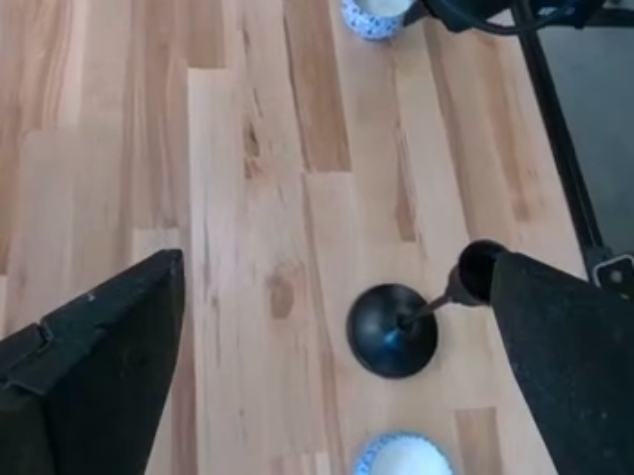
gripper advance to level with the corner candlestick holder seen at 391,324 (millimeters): 265
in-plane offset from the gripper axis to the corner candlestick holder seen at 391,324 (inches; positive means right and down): (2.4, 7.1)
